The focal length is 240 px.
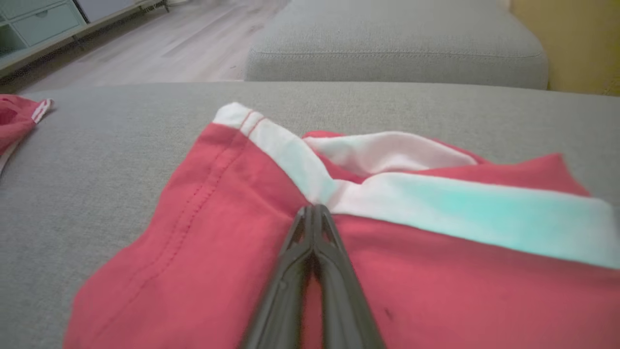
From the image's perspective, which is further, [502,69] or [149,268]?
[502,69]

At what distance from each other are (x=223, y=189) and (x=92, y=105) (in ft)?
0.933

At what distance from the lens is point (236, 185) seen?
0.095m

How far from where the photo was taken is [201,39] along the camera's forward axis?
1.602 metres

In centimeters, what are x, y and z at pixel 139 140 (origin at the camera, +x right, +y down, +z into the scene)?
(-13.8, -4.3, 19.1)

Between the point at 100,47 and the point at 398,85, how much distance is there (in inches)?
97.52

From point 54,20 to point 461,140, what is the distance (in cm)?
243.9

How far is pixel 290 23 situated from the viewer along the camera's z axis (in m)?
0.460

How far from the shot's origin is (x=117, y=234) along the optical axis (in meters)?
0.128

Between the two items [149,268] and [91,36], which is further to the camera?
[91,36]

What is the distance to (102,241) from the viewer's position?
4.98 inches

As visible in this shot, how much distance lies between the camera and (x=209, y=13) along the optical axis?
2096 millimetres

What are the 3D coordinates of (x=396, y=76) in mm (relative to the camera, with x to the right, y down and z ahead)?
(147, -200, 402)

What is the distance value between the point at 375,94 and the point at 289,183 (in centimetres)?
16.3

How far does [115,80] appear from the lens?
128.5cm

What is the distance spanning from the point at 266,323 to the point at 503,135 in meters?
0.191

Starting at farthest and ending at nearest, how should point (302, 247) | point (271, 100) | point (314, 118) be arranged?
point (271, 100)
point (314, 118)
point (302, 247)

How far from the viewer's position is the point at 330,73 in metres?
0.422

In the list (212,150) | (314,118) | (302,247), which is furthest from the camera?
(314,118)

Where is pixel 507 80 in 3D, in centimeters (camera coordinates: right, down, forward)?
(32.3, -18.6, 38.0)

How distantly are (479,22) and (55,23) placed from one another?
7.770ft

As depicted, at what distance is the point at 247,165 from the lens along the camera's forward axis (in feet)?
0.322
